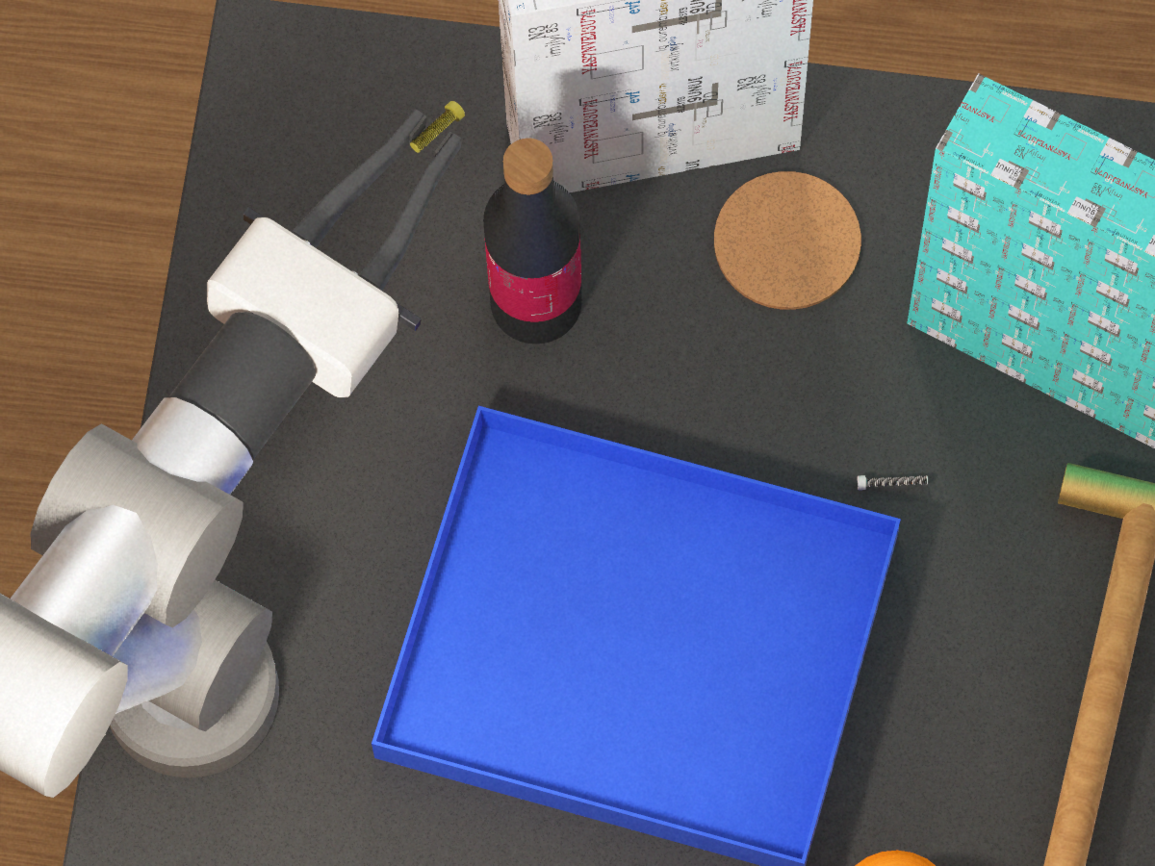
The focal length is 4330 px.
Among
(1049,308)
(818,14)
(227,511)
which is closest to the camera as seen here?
(227,511)

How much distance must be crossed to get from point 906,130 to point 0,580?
3.156ft

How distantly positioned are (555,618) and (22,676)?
51.0cm

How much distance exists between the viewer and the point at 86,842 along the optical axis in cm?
271.2

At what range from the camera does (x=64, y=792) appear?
341.1 centimetres

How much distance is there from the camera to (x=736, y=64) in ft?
8.914

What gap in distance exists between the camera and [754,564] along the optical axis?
9.073ft

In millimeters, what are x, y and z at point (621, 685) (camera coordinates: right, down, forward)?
(28, 160, 2739)

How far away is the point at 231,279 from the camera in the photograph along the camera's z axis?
8.308 ft

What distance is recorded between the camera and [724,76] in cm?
273.0

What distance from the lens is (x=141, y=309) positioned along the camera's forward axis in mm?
3548

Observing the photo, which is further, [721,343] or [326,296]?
[721,343]

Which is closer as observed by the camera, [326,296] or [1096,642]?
[326,296]

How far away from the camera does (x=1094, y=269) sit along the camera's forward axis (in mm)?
2589

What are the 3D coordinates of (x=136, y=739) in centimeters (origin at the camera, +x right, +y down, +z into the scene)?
(-27.5, 19.1, 269.8)

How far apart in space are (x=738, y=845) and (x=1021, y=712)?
20.6cm

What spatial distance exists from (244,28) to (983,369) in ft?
1.787

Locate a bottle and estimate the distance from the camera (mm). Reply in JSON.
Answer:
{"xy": [532, 248], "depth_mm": 2680}
